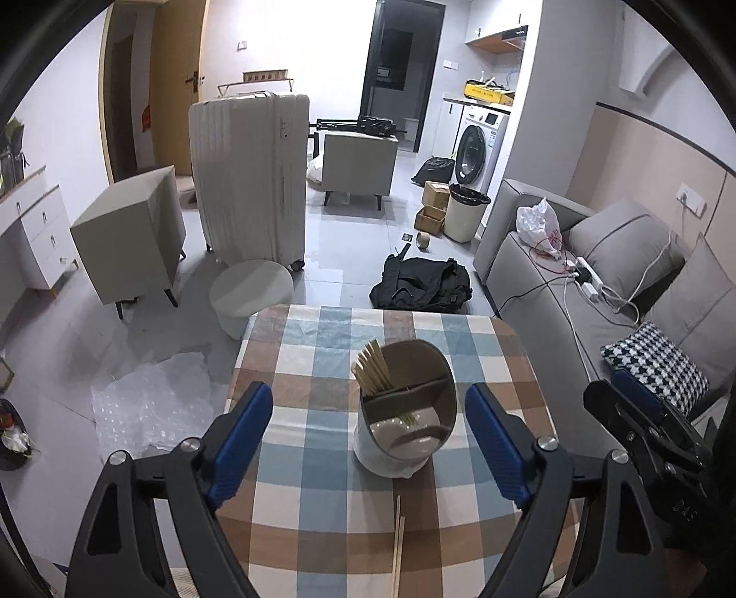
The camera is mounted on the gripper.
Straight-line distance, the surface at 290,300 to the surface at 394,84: 421 centimetres.
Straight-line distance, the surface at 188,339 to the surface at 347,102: 242 centimetres.
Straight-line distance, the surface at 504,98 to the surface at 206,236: 203 centimetres.
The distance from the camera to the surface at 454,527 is 30 centimetres.
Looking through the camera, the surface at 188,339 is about 85 centimetres away.
